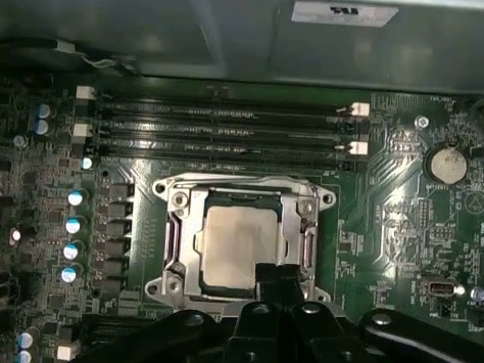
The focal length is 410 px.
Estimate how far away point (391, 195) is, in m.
0.228
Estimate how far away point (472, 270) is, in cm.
22.6
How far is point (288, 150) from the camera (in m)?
0.228
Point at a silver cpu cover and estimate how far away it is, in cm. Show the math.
Position in the image: (265, 219)
Edge pixels: (166, 238), (316, 249)
Size in the image = √((316 − 166)² + (249 − 238)²) = 150 px
Real size ≈ 8.2 cm
Depth = focal length × real size / size in the image = 410 × 8.2 / 150 = 22.4 cm
